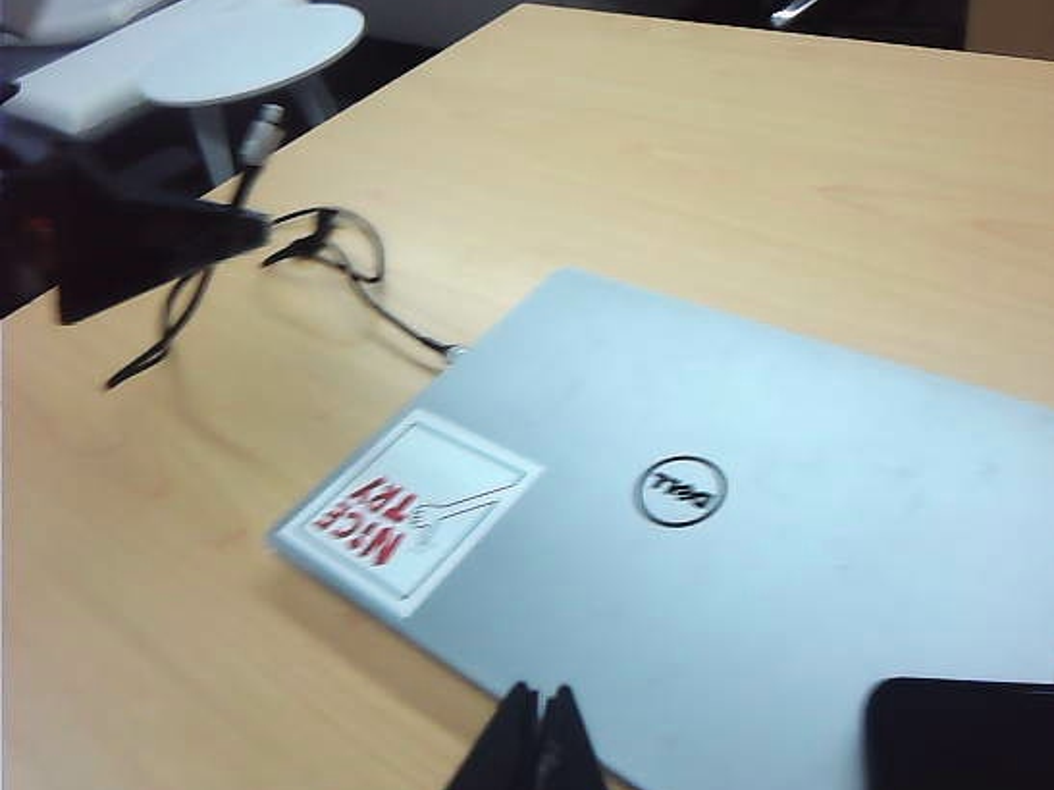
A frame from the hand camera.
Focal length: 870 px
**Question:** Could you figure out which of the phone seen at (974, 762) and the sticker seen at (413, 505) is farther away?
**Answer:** sticker

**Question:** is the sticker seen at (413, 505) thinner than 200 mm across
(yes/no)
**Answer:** yes

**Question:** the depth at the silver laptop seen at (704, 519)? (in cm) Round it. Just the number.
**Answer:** 37

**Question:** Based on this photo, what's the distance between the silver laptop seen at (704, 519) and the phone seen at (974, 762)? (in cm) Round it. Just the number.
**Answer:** 14

